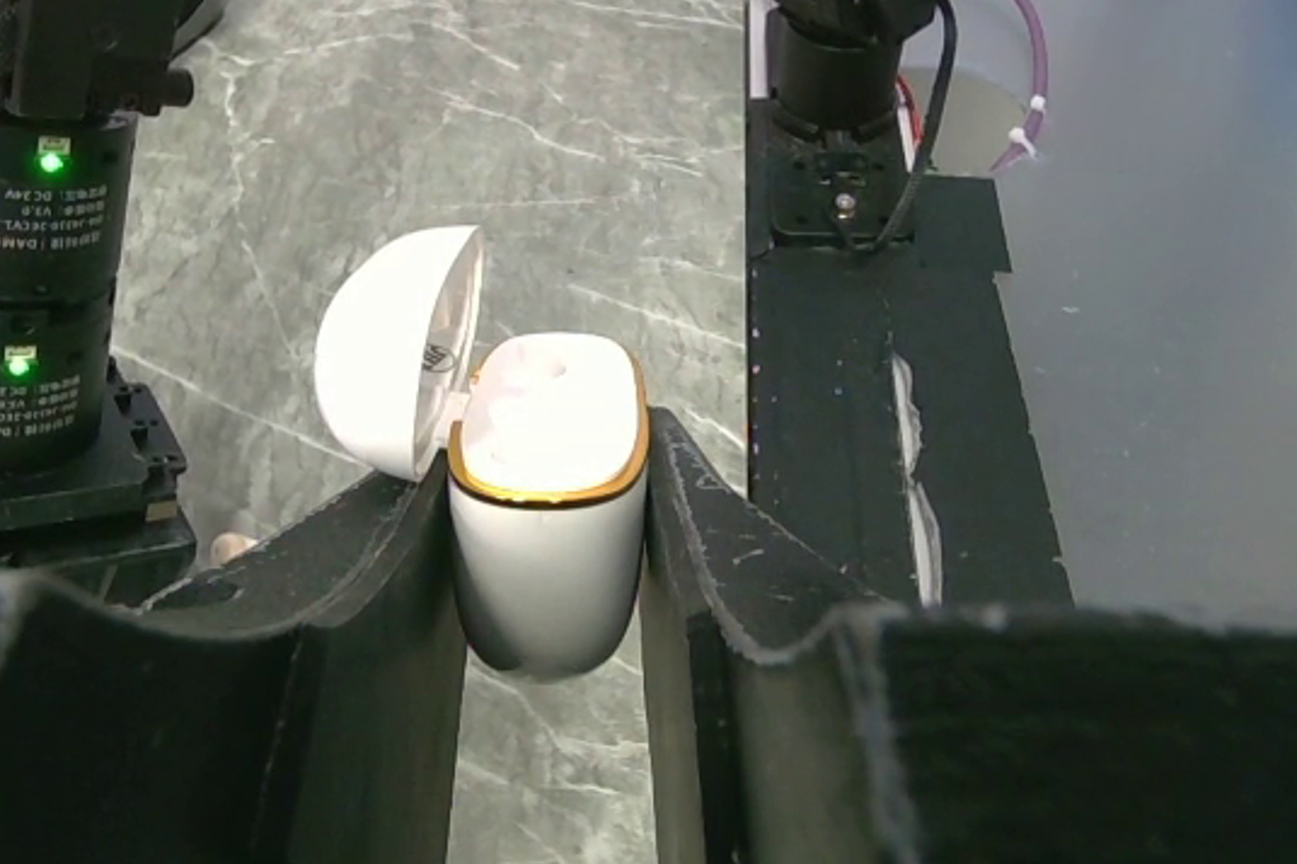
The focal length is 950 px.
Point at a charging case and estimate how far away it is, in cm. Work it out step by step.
Pixel: (543, 429)
Opposite edges: (386, 248), (627, 617)
Span in the image = sqrt((627 - 386)^2 + (617 - 248)^2) = 441 px
Actual span ≈ 5.3 cm
Distance = focal length * actual span / span in the image = 950 * 5.3 / 441 = 11.4 cm
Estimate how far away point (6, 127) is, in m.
0.216
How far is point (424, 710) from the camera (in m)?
0.100
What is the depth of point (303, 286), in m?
0.478
